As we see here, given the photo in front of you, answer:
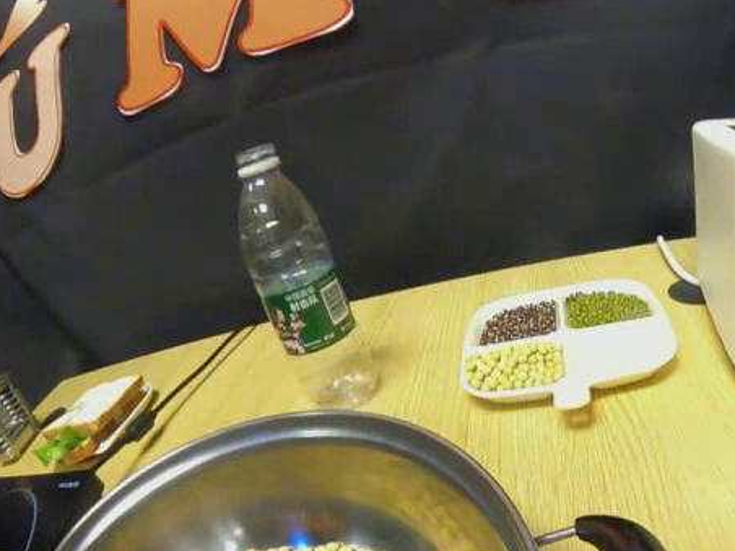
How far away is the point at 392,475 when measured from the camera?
21.8 cm

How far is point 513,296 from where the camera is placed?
1.489 ft

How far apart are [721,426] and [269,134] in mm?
618

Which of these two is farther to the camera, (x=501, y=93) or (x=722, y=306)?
(x=501, y=93)

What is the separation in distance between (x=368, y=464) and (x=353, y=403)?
0.587 feet

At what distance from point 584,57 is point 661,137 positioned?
0.15 meters

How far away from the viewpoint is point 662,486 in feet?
0.68

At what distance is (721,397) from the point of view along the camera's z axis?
0.25 meters

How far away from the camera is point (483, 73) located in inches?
22.33

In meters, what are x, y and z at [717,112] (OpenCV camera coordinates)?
(0.391, -0.248, 0.500)

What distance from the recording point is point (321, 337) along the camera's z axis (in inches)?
15.34

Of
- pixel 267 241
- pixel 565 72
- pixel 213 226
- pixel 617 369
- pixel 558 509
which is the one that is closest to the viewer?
pixel 558 509

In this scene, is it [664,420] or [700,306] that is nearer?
[664,420]

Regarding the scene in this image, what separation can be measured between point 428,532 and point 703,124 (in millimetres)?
370

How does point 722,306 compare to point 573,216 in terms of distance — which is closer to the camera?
point 722,306

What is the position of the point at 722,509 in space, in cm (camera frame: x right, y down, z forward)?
(15.7, 12.4, 17.4)

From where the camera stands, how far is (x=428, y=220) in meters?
0.65

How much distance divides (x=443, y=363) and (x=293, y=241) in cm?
16.7

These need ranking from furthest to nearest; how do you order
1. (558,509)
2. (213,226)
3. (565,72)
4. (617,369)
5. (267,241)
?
(213,226) > (565,72) > (267,241) > (617,369) > (558,509)

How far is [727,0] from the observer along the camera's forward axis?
17.53 inches

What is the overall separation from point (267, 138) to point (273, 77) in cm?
9.1

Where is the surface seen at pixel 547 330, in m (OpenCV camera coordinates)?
(0.138, 0.048, 0.380)

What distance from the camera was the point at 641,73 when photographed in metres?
0.52
